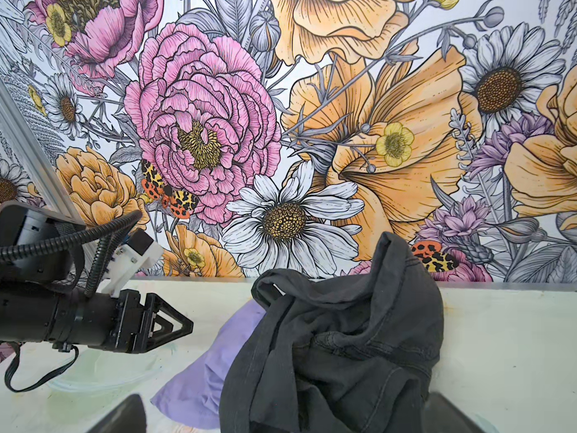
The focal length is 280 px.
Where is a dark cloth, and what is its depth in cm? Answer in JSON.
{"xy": [328, 375], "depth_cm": 33.1}
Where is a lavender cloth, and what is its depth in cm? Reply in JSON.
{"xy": [187, 399], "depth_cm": 43.4}
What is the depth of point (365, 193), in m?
0.52
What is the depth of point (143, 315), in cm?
32.8
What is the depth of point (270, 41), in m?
0.45
